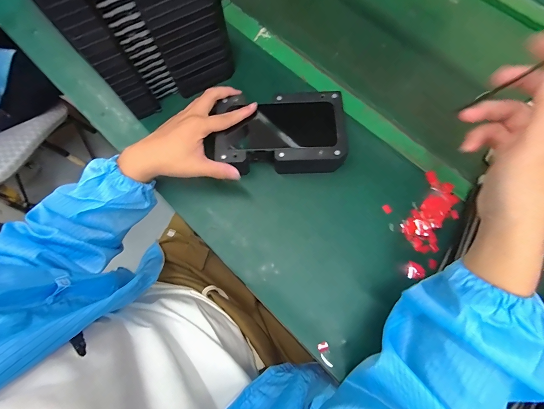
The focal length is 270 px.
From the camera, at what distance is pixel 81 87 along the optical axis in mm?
486

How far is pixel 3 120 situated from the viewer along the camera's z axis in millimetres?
741

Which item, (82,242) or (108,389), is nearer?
(108,389)

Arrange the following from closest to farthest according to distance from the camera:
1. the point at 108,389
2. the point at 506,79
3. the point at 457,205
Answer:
the point at 108,389 → the point at 506,79 → the point at 457,205

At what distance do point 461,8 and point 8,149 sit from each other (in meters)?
1.17

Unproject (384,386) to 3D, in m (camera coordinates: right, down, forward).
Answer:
(0.115, 0.186, 0.274)

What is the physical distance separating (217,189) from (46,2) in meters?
0.27

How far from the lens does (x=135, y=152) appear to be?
35.9 cm

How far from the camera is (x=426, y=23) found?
0.60 metres

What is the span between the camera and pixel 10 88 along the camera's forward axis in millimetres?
725

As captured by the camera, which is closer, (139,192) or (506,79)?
(506,79)

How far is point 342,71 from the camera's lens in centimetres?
50.9

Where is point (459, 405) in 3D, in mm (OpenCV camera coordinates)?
(162, 175, 232)

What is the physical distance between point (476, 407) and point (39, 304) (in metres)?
0.41

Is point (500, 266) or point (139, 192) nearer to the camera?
point (500, 266)

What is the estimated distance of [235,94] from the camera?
40.3 cm

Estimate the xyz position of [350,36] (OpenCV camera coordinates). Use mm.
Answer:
(146, -312, 499)

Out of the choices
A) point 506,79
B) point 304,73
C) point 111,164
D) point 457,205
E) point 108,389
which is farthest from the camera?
point 304,73

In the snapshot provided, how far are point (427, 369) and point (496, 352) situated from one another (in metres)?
0.07

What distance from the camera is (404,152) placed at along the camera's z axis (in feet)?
1.37

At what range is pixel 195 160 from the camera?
1.187ft

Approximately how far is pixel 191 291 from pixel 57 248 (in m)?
0.21

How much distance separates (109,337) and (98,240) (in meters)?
0.16
